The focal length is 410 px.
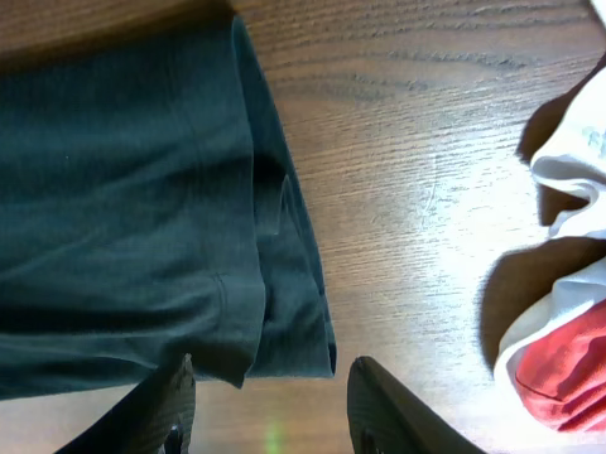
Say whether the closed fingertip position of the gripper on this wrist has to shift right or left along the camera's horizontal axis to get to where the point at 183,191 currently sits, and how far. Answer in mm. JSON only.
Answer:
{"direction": "left", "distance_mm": 46}

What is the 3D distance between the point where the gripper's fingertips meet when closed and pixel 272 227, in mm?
101

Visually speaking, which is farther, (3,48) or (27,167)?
(27,167)

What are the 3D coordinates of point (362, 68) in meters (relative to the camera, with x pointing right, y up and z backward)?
(0.022, 0.059, -0.155)

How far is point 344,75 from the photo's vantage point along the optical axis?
15.6cm

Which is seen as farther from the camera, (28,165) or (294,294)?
(294,294)

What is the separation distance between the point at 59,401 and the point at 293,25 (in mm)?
307

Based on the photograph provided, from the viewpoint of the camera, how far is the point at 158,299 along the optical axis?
0.22 metres

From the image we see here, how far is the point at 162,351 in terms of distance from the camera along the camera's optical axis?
24.7cm

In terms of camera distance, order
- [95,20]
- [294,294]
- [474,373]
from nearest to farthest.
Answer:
[95,20] → [294,294] → [474,373]

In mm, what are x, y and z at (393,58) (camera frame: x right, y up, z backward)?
(33, 62, -153)

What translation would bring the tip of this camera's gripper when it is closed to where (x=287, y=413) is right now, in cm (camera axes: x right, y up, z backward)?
(-0.4, -9.9, -19.9)

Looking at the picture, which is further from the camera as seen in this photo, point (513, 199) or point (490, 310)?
point (490, 310)

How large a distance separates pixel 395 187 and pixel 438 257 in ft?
0.16

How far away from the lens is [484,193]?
7.38 inches

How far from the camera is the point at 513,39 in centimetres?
15.0

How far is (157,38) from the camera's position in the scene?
0.15 metres

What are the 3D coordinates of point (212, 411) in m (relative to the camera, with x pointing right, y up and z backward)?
(-0.066, -0.135, -0.294)

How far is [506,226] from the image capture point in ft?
0.65

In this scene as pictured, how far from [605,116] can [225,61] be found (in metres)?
0.14

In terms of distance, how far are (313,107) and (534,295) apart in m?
0.16

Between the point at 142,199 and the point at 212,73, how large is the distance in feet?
0.23

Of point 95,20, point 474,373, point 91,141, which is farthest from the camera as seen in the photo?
point 474,373

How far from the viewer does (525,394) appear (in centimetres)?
23.9

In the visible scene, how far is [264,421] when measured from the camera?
0.30 meters

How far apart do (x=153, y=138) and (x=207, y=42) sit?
46 millimetres

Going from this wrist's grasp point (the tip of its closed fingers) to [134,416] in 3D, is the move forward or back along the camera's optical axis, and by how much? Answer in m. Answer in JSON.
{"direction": "back", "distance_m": 0.033}
